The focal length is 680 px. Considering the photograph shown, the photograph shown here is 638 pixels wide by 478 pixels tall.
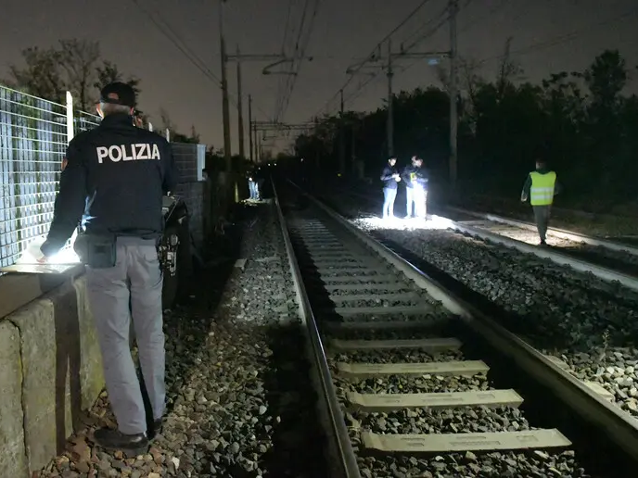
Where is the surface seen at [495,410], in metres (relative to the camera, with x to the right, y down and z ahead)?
(1.29, 1.26, 4.99)

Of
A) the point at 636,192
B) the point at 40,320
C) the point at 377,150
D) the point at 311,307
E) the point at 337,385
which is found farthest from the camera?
the point at 377,150

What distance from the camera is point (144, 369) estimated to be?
4386 mm

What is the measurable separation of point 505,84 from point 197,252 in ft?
166

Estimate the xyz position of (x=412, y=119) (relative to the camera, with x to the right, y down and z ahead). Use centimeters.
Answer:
(889, -1137, 6489)

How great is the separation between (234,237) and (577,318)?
10603mm

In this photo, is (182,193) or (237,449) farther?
(182,193)

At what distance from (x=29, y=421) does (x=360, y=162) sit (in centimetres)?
6427

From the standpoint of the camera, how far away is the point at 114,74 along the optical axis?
1586 inches

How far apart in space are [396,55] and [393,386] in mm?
30816

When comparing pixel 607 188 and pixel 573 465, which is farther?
pixel 607 188

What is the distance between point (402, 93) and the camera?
7177 centimetres

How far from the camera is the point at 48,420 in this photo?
13.3 ft

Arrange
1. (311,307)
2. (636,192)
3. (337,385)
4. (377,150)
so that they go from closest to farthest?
(337,385) → (311,307) → (636,192) → (377,150)

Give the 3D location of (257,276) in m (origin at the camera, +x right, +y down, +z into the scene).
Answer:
(-0.99, 0.60, 10.91)

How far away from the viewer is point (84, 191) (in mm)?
3842

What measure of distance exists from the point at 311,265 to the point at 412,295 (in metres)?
3.24

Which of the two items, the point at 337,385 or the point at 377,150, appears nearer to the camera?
the point at 337,385

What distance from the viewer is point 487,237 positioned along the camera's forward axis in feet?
51.2

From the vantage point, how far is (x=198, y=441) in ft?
14.9

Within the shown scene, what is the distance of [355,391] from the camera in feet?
17.9

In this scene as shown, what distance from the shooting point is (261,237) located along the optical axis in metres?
16.8

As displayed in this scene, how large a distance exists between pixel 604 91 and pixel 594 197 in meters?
19.8
